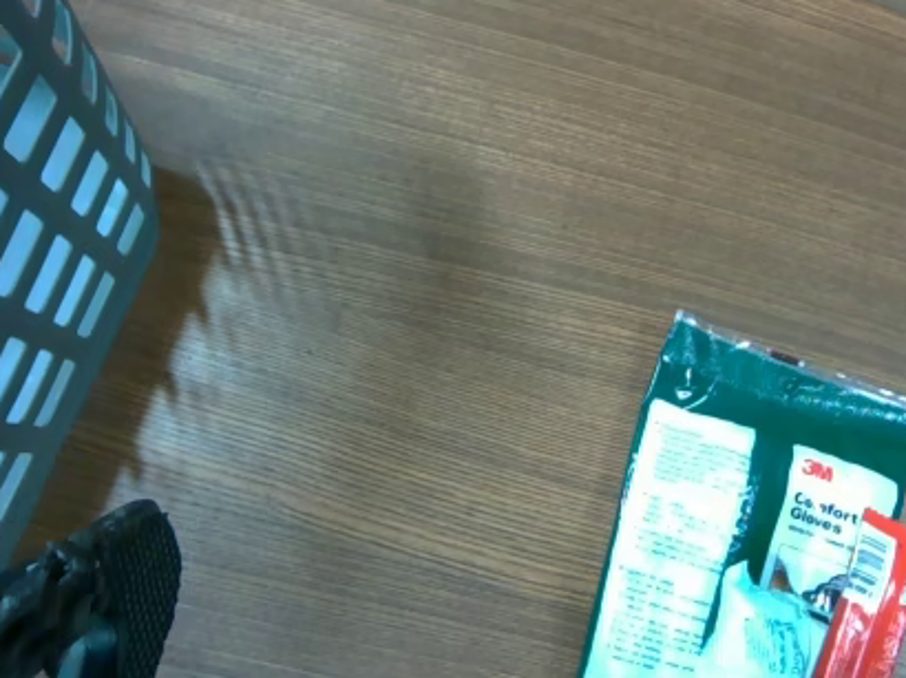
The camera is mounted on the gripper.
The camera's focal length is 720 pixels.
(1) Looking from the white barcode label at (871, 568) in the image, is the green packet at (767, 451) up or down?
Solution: Up.
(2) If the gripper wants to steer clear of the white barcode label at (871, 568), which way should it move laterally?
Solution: Left.
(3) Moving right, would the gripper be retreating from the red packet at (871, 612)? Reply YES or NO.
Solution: NO.
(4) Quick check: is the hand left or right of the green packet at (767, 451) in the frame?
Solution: Left.
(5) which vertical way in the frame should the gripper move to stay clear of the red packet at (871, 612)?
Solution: Up.
